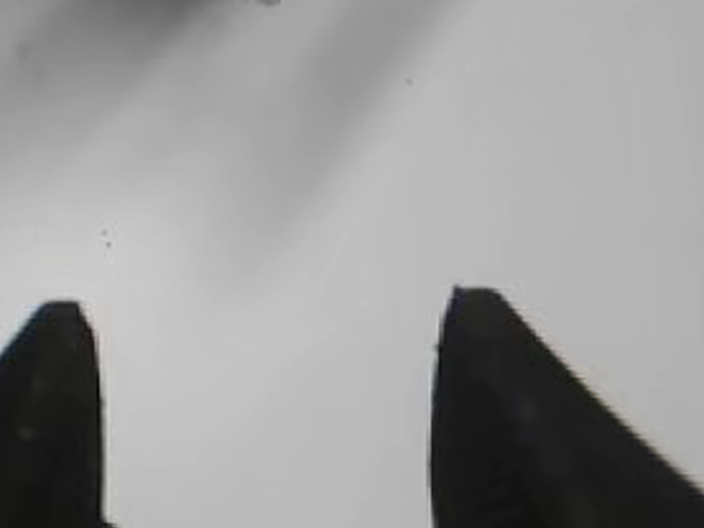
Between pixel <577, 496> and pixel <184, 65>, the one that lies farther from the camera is pixel <184, 65>.
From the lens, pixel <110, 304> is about 34.4 cm away.
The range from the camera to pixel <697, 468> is 34.7 cm.
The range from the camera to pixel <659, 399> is 35.3 cm.
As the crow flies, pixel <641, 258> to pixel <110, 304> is 15.3 cm.
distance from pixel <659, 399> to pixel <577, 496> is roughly 27.6 cm
